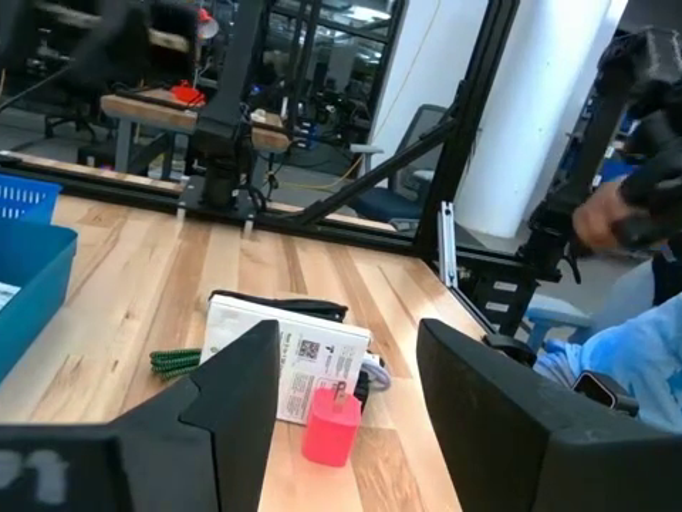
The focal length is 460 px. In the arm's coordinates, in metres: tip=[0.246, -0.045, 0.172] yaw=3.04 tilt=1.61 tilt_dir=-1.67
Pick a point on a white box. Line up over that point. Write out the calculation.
White box: at (323, 346)
Where the gripper would land: below the image
Error right in the image ≈ 0.024 m
Error up in the image ≈ 0.200 m
Image right, in the arm's axes = (cos(yaw), sin(yaw)) = (cos(3.04), sin(3.04)) = (-0.995, 0.101)
Image up, in the arm's axes = (-sin(yaw), cos(yaw)) = (-0.101, -0.995)
Move = error right * image right + error up * image up = 0.024 * (-0.995, 0.101) + 0.200 * (-0.101, -0.995) = (-0.044, -0.197) m
Goal = tip + move = (0.246, -0.045) + (-0.044, -0.197) = (0.202, -0.242) m
Length of the move = sqrt((-0.044)^2 + (-0.197)^2) = 0.202 m
Already lined up (within 0.02 m)? 0.202 >= 0.02, so no
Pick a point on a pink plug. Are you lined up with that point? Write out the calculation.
Pink plug: at (334, 414)
Where the gripper would land: below the image
Error right in the image ≈ 0.039 m
Error up in the image ≈ 0.170 m
Image right, in the arm's axes = (cos(yaw), sin(yaw)) = (cos(3.04), sin(3.04)) = (-0.995, 0.101)
Image up, in the arm's axes = (-sin(yaw), cos(yaw)) = (-0.101, -0.995)
Move = error right * image right + error up * image up = 0.039 * (-0.995, 0.101) + 0.170 * (-0.101, -0.995) = (-0.056, -0.165) m
Goal = tip + move = (0.246, -0.045) + (-0.056, -0.165) = (0.190, -0.210) m
Length of the move = sqrt((-0.056)^2 + (-0.165)^2) = 0.174 m
Lined up (within 0.02 m)? 0.174 >= 0.02, so no
